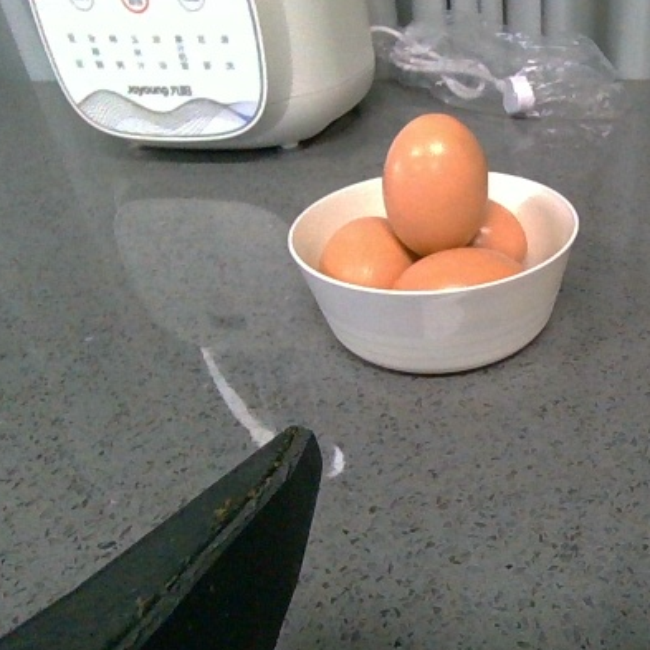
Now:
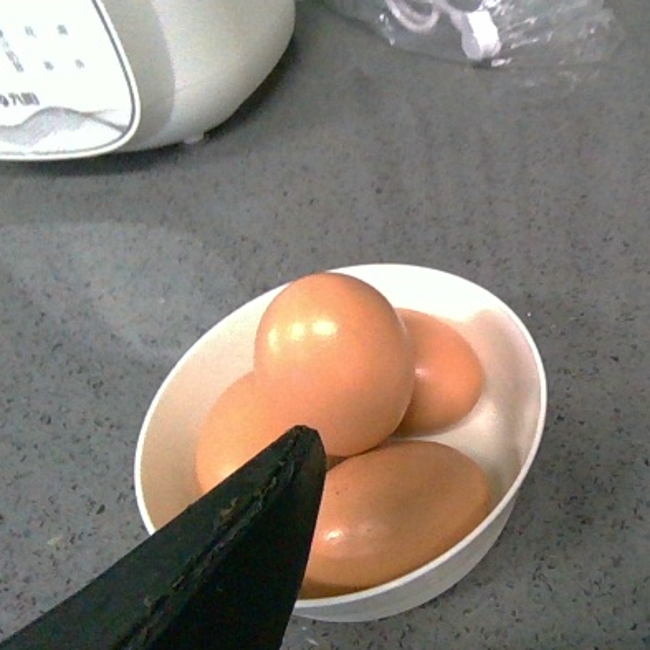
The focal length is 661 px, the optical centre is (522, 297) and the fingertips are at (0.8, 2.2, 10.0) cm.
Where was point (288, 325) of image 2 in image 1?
[413, 144]
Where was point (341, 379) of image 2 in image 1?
[444, 185]
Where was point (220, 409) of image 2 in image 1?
[342, 233]
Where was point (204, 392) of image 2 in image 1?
[327, 229]
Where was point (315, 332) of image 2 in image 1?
[431, 151]
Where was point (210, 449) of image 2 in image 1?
[334, 254]
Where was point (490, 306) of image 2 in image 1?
[537, 192]
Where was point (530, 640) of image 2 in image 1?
[560, 392]
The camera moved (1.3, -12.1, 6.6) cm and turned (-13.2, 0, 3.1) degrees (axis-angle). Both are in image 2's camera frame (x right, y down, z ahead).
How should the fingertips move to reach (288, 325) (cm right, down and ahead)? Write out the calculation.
Match in image 1: (413, 144)
Lens distortion: small
Without the rotation = (413, 144) rotated by (13.2, 0, -3.1) degrees = (391, -22)
Shift in y = -22 - 325 = -347 px
Pixels from centre = -22 - 297 = -319 px
Depth = (focal length * move down - pixels from centre * move ahead) / shift = (661 * (-12.1) - (-319) * 6.6) / (-347) = (-7998.1 - (-2105.4)) / (-347) = -5892.7 / (-347) = 17.0 cm
Right of the camera = (x - centre x) * depth / focal length = (288 - 522) * 17.0 / 661 = -6.0 cm
Down from the camera = (y - centre y) * depth / focal length = (325 - 297) * 17.0 / 661 = 0.7 cm
Offset = (right, down, depth) - fingertips = (-6.0, 0.7, 17.0) - (0.8, 2.2, 10.0) = (-6.8, -1.5, 7.0) cm
Would the fingertips close on that exact spot? no
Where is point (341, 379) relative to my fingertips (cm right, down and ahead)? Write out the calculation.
Match in image 1: (444, 185)
Lens distortion: small
Without the rotation = (444, 185) rotated by (13.2, 0, -3.1) degrees = (428, 24)
Shift in y = 24 - 379 = -355 px
Pixels from centre = 24 - 297 = -273 px
Depth = (focal length * move down - pixels from centre * move ahead) / shift = (661 * (-12.1) - (-273) * 6.6) / (-355) = (-7998.1 - (-1801.8)) / (-355) = -6196.3 / (-355) = 17.5 cm
Right of the camera = (x - centre x) * depth / focal length = (341 - 522) * 17.5 / 661 = -4.8 cm
Down from the camera = (y - centre y) * depth / focal length = (379 - 297) * 17.5 / 661 = 2.2 cm
Offset = (right, down, depth) - fingertips = (-4.8, 2.2, 17.5) - (0.8, 2.2, 10.0) = (-5.6, 0.0, 7.5) cm
Would the fingertips close on that exact spot? no
